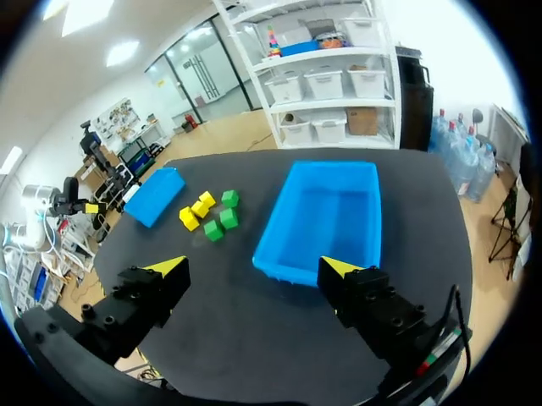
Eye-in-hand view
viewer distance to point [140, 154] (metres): 3.37
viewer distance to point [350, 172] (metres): 0.31
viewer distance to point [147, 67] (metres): 3.01
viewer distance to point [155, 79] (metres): 3.29
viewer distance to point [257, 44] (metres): 1.94
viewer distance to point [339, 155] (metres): 0.45
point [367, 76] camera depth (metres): 0.86
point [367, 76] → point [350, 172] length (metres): 1.12
